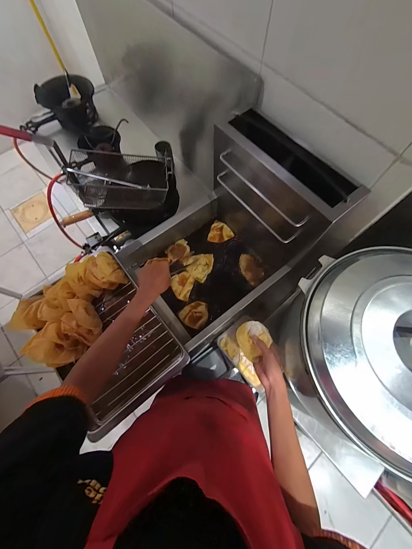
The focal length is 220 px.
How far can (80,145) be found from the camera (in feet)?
3.486

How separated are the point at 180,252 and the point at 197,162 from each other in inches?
24.04

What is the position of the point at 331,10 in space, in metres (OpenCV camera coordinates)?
(0.230, -0.482, 0.401)

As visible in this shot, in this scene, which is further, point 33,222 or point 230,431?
point 33,222

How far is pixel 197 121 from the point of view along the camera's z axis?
105.7 cm

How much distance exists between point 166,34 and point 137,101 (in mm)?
386

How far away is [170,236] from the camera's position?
0.846 metres

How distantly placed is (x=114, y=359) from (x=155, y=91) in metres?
1.590

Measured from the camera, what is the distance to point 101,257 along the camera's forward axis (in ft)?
2.021

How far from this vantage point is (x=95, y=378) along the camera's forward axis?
41.9 cm

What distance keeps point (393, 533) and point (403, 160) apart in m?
1.619

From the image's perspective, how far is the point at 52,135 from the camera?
1248mm

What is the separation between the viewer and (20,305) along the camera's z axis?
58.7 cm

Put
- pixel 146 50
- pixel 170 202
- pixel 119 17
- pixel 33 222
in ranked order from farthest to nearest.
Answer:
pixel 33 222 → pixel 146 50 → pixel 119 17 → pixel 170 202

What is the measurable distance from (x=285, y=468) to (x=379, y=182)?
1.990 feet

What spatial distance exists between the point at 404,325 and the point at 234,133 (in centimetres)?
58.5

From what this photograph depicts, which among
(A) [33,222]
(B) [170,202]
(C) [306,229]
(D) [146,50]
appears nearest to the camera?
(C) [306,229]

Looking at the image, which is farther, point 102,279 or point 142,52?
point 142,52

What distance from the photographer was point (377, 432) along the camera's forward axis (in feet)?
1.359

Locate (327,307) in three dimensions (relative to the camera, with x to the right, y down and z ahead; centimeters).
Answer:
(28.3, 7.6, 51.2)

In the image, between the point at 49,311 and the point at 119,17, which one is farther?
the point at 119,17

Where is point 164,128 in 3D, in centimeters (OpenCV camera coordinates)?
(-24.8, -87.3, 131.1)

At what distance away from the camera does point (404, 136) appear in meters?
0.406
